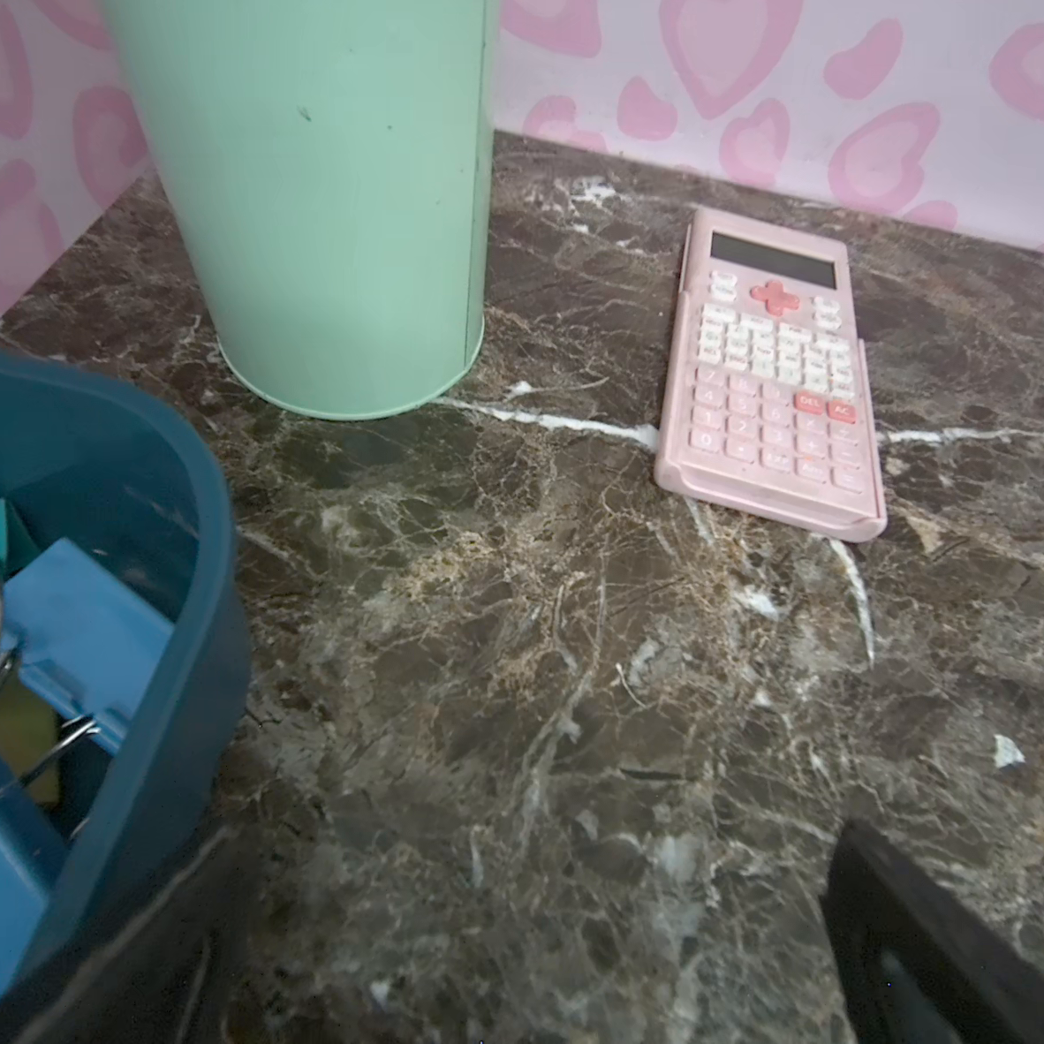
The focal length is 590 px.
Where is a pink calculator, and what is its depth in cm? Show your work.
Pixel: (773, 378)
Edge pixels: (671, 359), (868, 386)
Apparent span = sqrt((868 - 671)**2 + (386 - 359)**2) = 199 px
Physical span ~ 8.2 cm
Distance from the camera = focal length * physical span / apparent span = 590 * 8.2 / 199 = 24.3 cm
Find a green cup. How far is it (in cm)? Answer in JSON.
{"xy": [331, 213], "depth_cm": 15.5}
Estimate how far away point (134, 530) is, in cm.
16.1
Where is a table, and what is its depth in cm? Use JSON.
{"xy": [626, 718], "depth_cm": 17.3}
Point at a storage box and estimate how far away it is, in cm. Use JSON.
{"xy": [208, 571], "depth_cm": 11.2}
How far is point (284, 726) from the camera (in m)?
0.16
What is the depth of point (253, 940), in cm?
13.6
